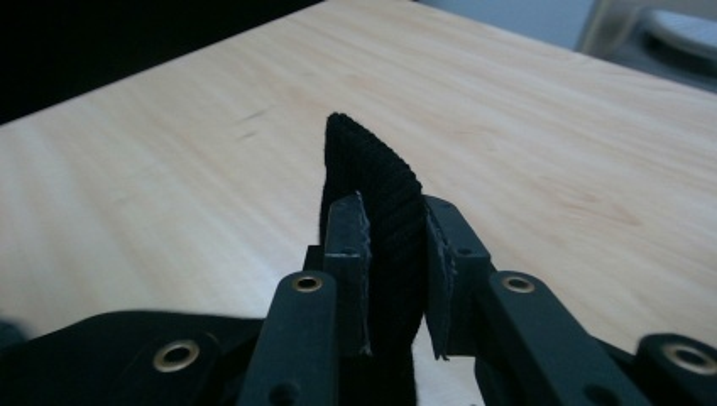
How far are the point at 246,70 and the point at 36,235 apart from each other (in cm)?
22.1

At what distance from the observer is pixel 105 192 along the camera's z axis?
25.3 centimetres

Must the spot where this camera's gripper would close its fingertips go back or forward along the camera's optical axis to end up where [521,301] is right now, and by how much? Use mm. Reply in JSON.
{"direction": "back", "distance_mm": 49}

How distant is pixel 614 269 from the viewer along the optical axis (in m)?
0.20

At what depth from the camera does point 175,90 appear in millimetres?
339

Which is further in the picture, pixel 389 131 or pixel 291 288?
pixel 389 131

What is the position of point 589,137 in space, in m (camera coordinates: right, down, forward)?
(0.173, -0.048, 0.273)

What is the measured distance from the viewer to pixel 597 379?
47 millimetres

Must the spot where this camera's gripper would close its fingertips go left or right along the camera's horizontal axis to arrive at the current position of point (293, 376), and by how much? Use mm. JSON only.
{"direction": "left", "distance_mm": 17}

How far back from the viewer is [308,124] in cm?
29.6

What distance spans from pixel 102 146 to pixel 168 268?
0.481 ft

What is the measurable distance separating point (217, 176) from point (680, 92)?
38.4 cm

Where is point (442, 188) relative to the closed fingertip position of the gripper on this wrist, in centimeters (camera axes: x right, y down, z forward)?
(4.7, -1.6, 13.0)

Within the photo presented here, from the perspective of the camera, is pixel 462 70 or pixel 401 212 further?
pixel 462 70

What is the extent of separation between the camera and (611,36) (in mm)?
1394

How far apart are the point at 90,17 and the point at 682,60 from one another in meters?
1.95

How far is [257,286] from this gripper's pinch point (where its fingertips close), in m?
0.11

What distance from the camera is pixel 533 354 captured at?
0.05 m

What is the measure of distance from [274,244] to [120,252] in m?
0.09

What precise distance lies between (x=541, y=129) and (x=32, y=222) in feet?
1.19

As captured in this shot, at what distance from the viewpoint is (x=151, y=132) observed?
0.30 meters

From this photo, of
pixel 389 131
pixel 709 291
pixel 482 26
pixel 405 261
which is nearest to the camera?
pixel 405 261

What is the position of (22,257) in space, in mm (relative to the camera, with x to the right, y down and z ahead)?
(-200, 33, 217)

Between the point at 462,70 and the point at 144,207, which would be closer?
the point at 144,207

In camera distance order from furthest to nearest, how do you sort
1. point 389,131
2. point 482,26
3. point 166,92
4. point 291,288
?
1. point 482,26
2. point 166,92
3. point 389,131
4. point 291,288

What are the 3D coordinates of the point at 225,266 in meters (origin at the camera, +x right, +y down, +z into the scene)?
(-0.075, 0.036, 0.209)

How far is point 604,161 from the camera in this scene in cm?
25.5
